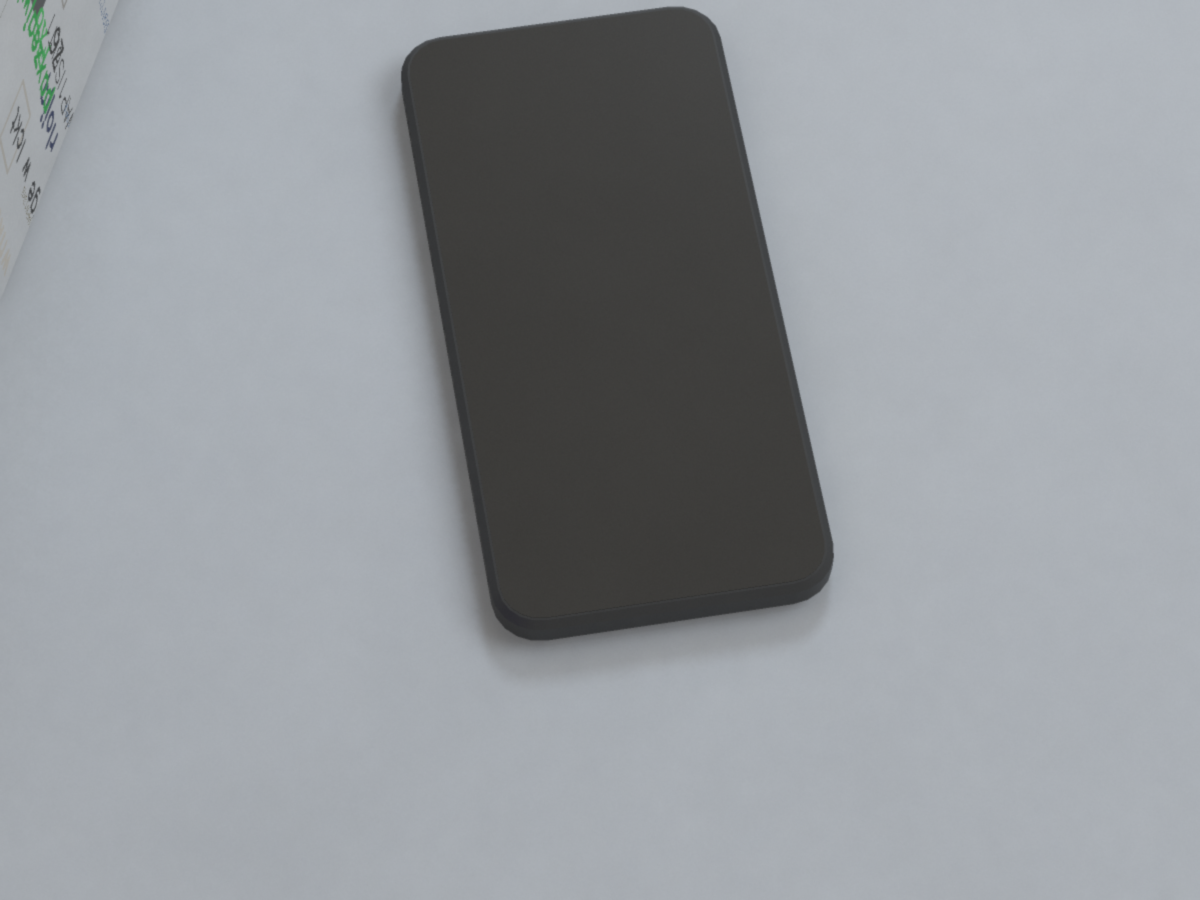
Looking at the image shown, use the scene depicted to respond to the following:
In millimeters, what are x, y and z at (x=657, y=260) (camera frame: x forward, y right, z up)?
(864, 12, 41)

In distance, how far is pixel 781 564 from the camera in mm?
829

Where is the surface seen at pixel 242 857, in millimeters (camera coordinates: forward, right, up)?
(805, -72, -82)

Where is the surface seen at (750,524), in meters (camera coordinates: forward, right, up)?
(0.833, 0.031, -0.015)

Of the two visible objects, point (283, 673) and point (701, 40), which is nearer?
point (283, 673)

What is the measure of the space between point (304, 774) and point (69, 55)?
17.3 cm

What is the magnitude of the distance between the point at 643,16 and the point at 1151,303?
130 mm

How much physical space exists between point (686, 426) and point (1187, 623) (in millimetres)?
112

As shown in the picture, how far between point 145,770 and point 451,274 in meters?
0.128

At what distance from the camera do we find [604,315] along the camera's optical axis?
85.7cm

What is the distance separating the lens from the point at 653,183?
0.874 meters

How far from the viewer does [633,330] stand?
85.6cm

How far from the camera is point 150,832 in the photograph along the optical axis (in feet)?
2.649

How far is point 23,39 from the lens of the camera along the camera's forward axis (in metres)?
0.837

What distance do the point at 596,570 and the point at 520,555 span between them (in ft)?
0.053

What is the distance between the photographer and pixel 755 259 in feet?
2.836

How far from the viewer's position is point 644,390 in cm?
84.9

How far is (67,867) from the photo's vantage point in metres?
0.804
